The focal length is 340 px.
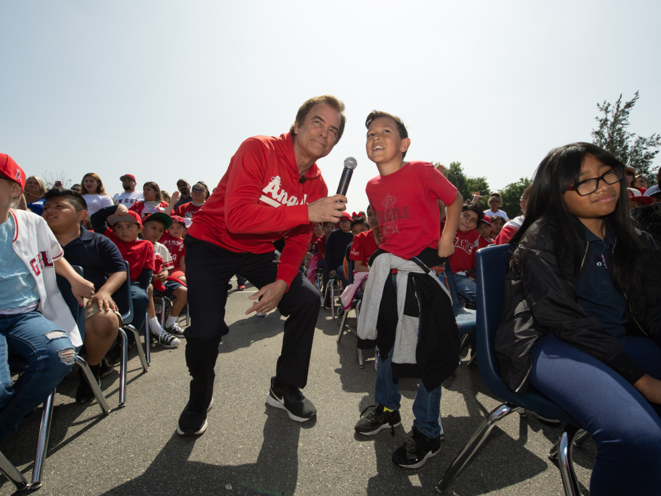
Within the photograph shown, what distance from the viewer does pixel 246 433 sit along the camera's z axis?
2336mm

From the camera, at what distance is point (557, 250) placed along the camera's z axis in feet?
5.11

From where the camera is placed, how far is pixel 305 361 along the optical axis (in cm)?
247

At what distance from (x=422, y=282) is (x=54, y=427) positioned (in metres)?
2.68

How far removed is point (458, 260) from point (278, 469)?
350 cm

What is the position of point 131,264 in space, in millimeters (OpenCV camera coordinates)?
(-2289, 194, 4036)

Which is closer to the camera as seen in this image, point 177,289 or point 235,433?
point 235,433

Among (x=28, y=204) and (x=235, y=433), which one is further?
(x=28, y=204)

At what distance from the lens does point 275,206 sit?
219cm

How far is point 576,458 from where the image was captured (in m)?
2.02

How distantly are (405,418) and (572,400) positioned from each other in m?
1.53

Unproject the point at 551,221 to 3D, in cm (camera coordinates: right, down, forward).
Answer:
(108, -13, 164)

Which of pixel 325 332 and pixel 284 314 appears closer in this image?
pixel 284 314

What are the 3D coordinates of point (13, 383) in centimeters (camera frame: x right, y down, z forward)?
(-171, 74, 192)

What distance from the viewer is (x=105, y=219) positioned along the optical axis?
435 cm

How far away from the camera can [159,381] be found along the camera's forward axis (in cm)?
318

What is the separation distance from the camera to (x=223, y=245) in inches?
94.9

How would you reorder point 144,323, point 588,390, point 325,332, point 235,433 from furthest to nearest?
point 325,332, point 144,323, point 235,433, point 588,390

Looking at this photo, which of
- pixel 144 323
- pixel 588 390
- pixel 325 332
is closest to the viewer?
pixel 588 390

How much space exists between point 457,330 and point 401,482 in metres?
0.88

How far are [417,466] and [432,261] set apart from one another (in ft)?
3.89

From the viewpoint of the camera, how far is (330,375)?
331cm

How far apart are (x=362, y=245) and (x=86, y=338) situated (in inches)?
121
